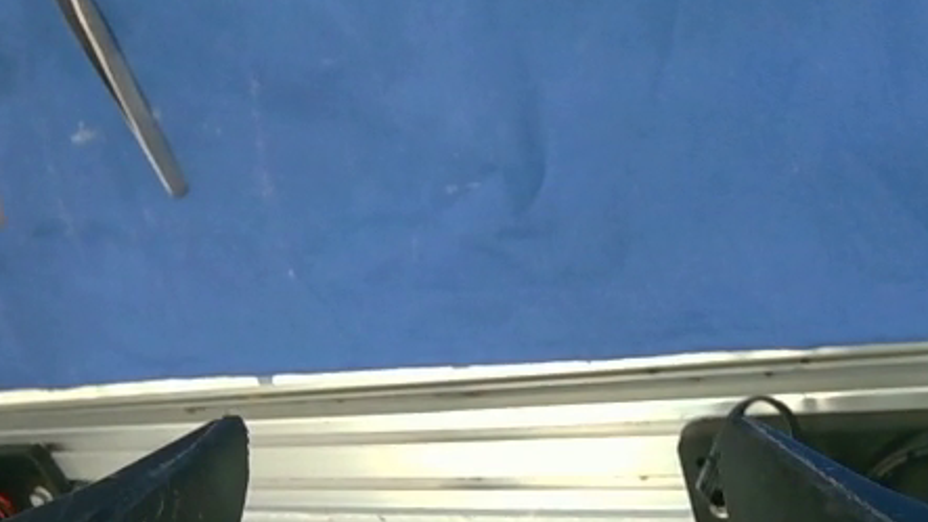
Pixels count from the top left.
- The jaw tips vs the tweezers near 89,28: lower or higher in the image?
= lower
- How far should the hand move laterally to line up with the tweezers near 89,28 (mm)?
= 157 to the left
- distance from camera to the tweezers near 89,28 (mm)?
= 323
